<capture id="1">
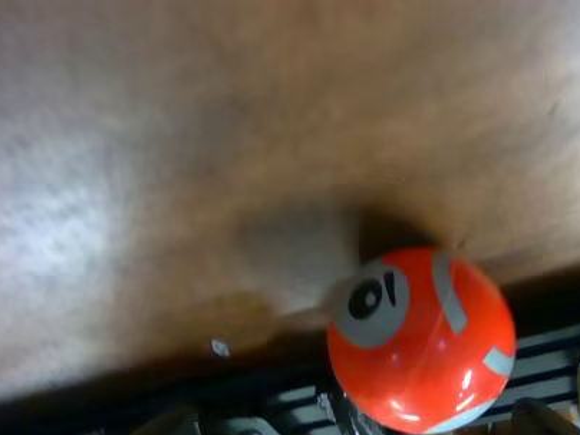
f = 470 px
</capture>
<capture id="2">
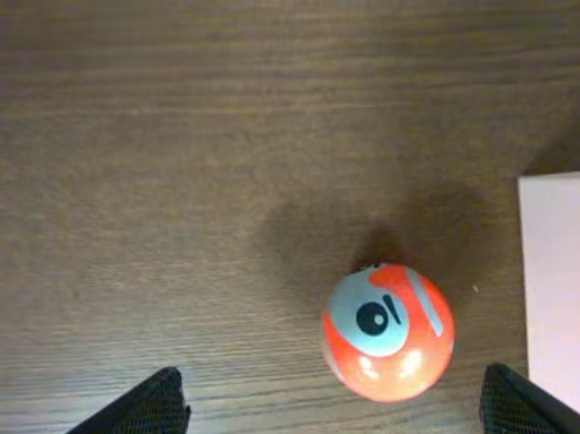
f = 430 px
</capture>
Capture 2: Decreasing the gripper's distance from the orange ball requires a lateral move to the right.
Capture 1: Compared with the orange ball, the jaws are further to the left in the image.
